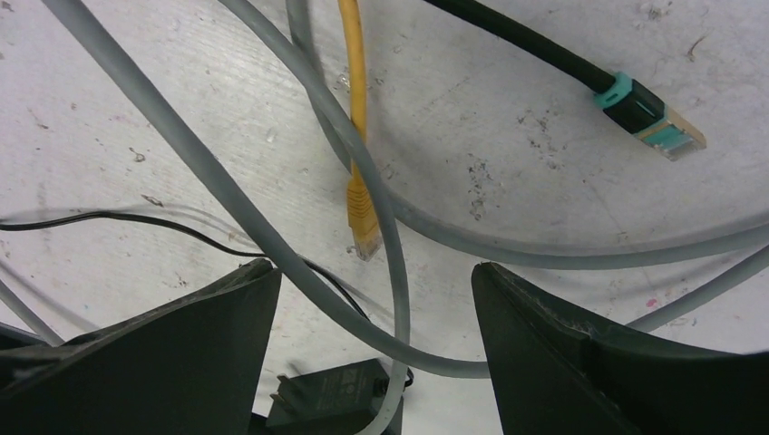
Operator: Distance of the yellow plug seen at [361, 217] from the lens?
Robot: Somewhere near 169 mm.
